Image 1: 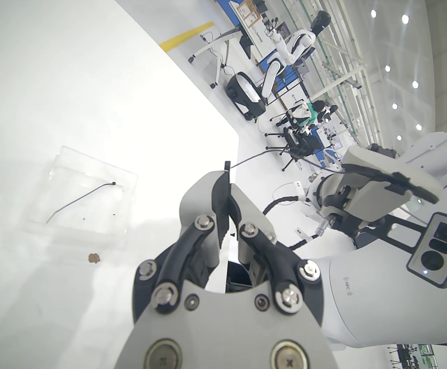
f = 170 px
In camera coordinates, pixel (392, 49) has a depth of 11 ft.
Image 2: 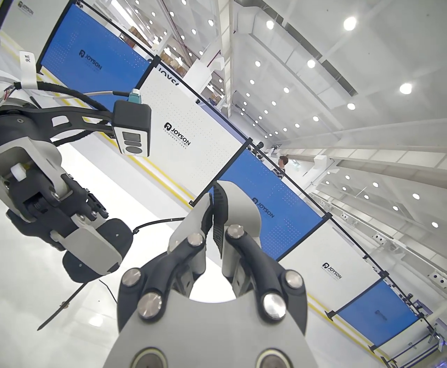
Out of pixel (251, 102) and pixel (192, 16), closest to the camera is pixel (192, 16).
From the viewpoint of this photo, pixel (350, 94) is 10 ft away.
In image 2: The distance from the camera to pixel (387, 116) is 9 ft.
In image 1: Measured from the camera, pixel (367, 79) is 15 ft away.
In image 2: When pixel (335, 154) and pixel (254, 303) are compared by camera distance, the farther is pixel (335, 154).
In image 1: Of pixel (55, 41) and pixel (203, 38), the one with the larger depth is pixel (203, 38).
